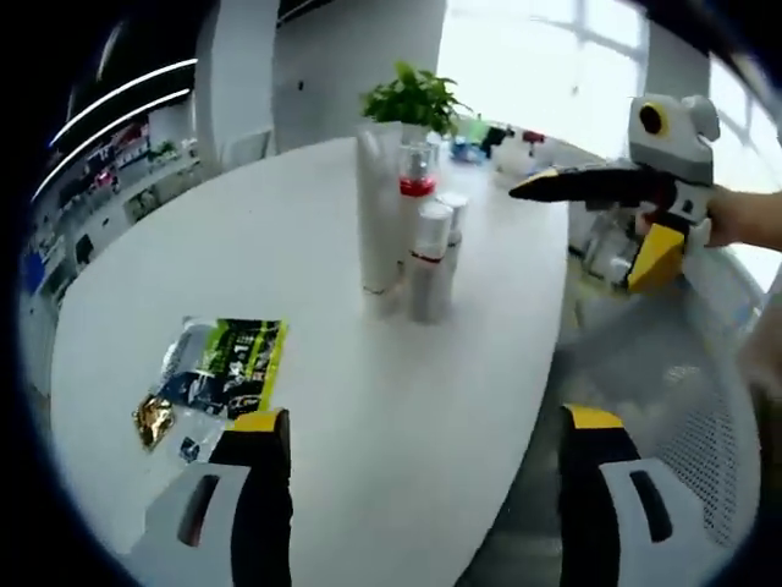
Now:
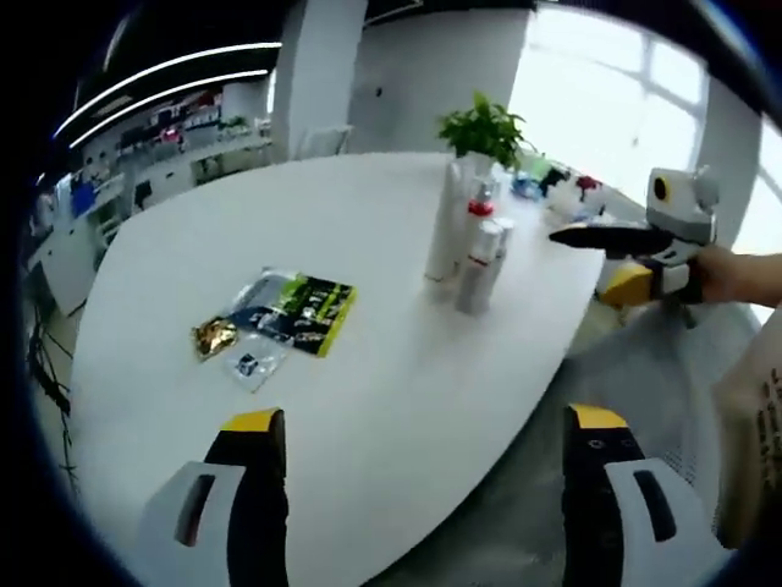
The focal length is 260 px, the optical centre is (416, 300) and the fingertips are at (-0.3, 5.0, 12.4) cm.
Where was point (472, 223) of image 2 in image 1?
[409, 208]
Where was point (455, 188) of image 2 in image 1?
[375, 166]
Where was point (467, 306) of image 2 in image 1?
[423, 313]
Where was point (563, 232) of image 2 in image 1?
[527, 186]
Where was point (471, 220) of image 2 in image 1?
[406, 205]
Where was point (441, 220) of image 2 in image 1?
[364, 209]
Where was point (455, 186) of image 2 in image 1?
[375, 163]
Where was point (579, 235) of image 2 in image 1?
[548, 186]
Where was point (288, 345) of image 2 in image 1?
[223, 417]
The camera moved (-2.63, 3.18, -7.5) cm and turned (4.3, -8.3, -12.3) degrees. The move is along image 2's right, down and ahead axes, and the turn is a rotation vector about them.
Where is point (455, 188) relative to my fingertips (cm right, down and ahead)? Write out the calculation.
In image 1: (375, 166)
Lens distortion: too large to triangulate
Depth ~ 25.5 cm
Right of the camera ~ 4.1 cm
Down from the camera ~ -11.9 cm
Offset = (right, down, depth) - fingertips = (4.1, -11.9, 25.5) - (-0.3, 5.0, 12.4) = (4.4, -16.9, 13.1) cm
Between the fingers? no
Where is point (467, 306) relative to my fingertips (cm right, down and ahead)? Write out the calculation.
In image 1: (423, 313)
Lens distortion: small
Corrected for the turn = (423, 313) rotated by (-4.3, 8.3, 12.3) degrees = (456, 338)
Shift in y = 338 - 306 = 32 px
Pixels from centre = 338 - 300 = 38 px
Depth = (focal length * move down - pixels from centre * move ahead) / shift = (260 * 3.18 - 38 * (-7.5)) / 32 = (826.8 - (-285)) / 32 = 1111.8 / 32 = 34.7 cm
Right of the camera = (x - centre x) * depth / focal length = (467 - 416) * 34.7 / 260 = 6.8 cm
Down from the camera = (y - centre y) * depth / focal length = (306 - 300) * 34.7 / 260 = 0.8 cm
Offset = (right, down, depth) - fingertips = (6.8, 0.8, 34.7) - (-0.3, 5.0, 12.4) = (7.1, -4.2, 22.3) cm
Between the fingers? no
